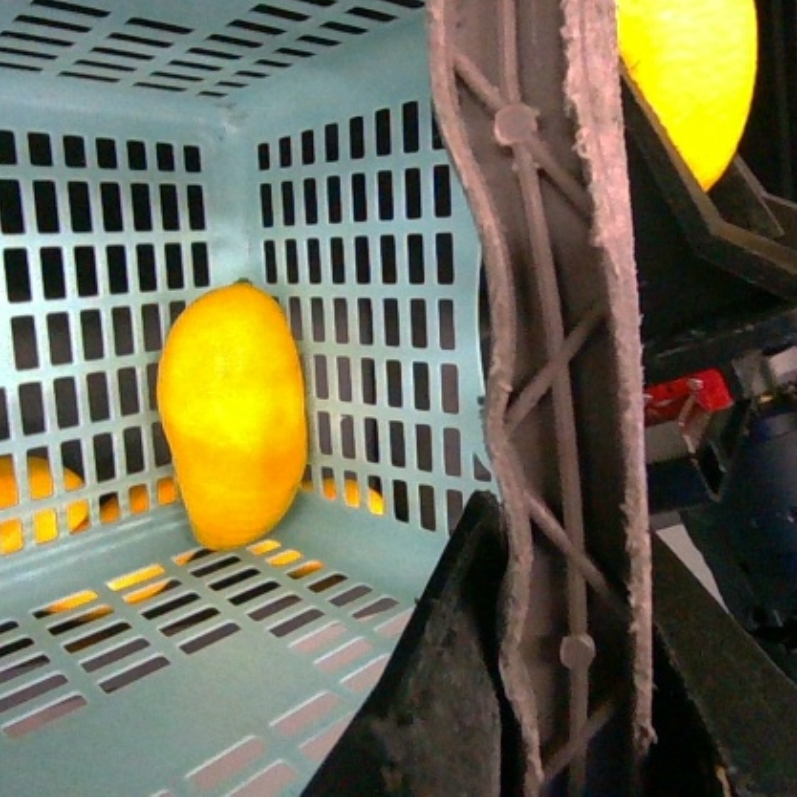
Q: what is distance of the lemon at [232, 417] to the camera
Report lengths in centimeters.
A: The lemon at [232, 417] sits about 31.1 centimeters away.
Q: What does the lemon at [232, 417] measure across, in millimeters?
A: roughly 59 millimeters
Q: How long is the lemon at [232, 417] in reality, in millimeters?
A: Approximately 109 millimeters.
